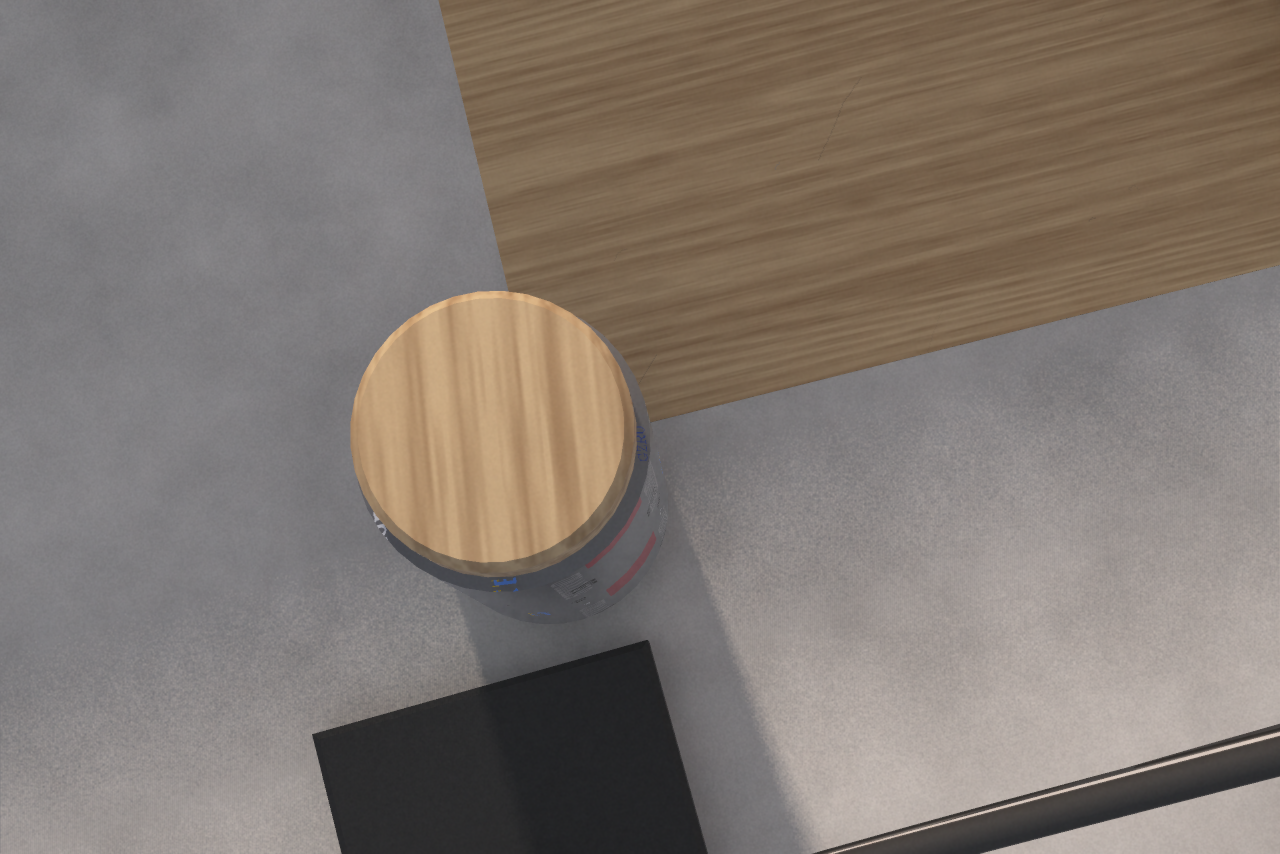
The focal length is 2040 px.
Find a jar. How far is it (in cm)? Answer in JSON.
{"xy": [511, 456], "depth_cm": 42.5}
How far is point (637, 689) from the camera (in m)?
0.545
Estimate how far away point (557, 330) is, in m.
0.429
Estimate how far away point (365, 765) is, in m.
0.545
